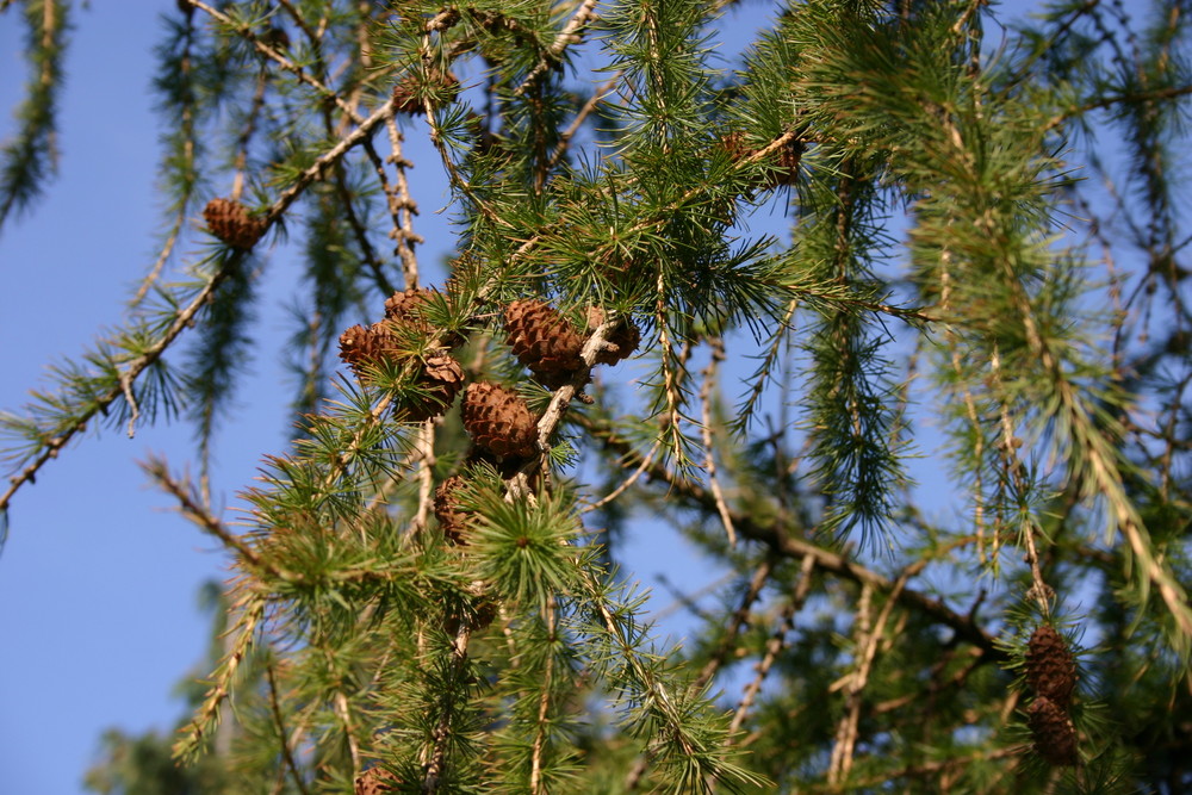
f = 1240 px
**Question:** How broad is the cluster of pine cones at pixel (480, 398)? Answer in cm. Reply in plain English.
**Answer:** The real-world width of the cluster of pine cones at pixel (480, 398) is close to 8.8 cm.

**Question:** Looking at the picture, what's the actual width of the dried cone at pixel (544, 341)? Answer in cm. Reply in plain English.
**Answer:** A grasp on the dried cone at pixel (544, 341) requires a jaw opening of about 2.0 cm.

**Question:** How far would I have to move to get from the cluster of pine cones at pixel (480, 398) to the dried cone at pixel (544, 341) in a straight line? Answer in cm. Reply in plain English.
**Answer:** The segment joining the cluster of pine cones at pixel (480, 398) and the dried cone at pixel (544, 341) has a length of 2.7 cm.

